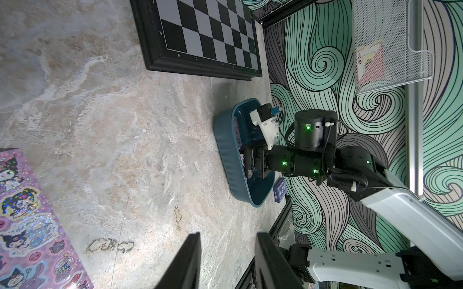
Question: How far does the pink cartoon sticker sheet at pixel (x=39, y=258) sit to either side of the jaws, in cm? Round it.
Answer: It's 19 centimeters left.

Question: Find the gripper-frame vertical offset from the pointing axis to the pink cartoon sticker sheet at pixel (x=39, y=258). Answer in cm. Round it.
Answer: It's 8 centimeters down.

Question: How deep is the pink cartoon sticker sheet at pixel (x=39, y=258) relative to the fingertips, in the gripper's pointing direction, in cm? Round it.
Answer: I'd say 4 centimeters.

